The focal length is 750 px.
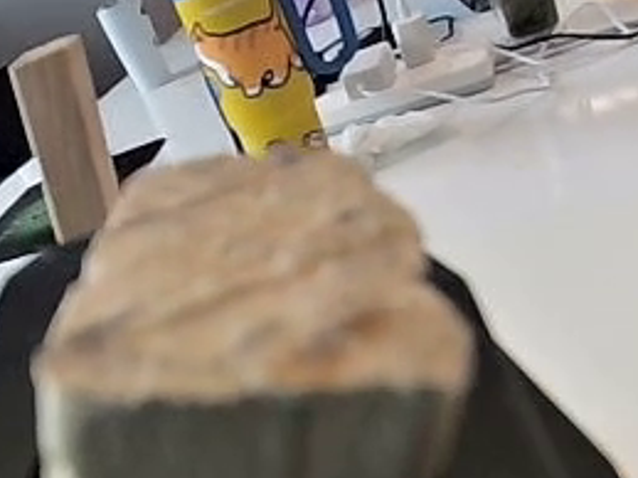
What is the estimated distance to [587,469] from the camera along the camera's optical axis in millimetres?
67

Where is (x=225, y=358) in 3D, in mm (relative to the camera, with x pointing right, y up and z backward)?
(-7, -9, -59)

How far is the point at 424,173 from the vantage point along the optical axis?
570 millimetres

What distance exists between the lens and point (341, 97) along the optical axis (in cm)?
74.5

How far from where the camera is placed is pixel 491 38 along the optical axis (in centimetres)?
75.8

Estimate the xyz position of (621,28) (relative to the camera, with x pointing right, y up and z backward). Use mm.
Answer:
(257, 182, -686)

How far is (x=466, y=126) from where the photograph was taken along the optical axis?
620mm

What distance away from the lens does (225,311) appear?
63 millimetres

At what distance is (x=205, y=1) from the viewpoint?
1.839 feet

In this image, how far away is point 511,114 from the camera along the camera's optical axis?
612mm

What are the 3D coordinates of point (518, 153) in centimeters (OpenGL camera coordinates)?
(13.8, 6.0, -54.9)

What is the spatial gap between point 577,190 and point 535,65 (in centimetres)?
23.6

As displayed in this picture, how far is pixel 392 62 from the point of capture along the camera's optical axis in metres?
0.73

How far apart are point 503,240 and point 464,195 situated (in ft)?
0.23
